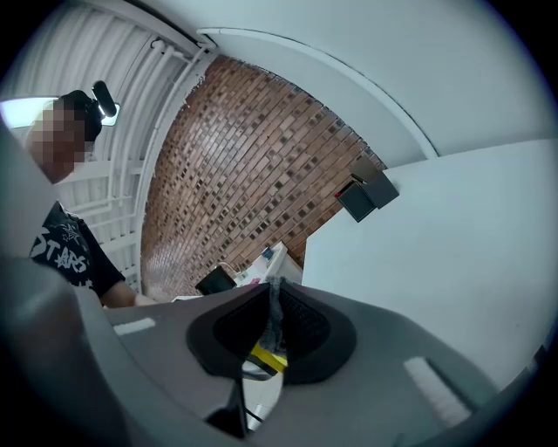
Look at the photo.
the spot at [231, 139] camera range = 32.3 inches.
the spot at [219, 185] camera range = 37.1 inches.
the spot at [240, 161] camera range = 33.2 inches.
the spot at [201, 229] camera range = 43.7 inches.
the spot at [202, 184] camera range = 38.9 inches.
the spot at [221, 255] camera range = 44.0 inches.
